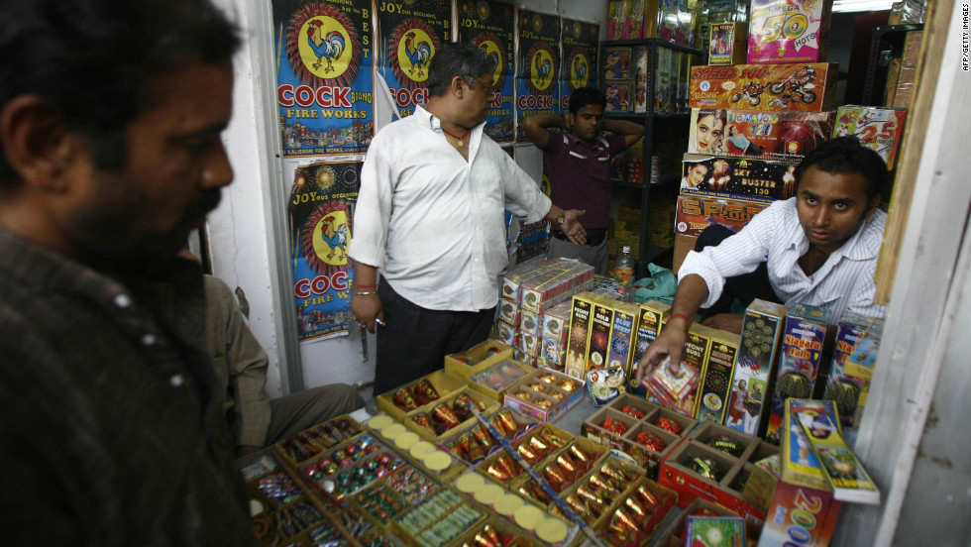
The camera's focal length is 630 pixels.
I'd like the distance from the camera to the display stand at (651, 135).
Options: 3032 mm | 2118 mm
3032 mm

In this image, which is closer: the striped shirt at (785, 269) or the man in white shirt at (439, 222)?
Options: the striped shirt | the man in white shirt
the striped shirt

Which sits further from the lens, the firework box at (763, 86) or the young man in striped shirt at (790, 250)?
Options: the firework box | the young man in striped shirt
the firework box

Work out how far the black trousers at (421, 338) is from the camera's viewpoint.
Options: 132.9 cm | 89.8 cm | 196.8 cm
196.8 cm

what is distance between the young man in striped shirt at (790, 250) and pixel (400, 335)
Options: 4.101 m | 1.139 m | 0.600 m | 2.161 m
1.139 m

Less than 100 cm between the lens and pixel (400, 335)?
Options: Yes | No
No

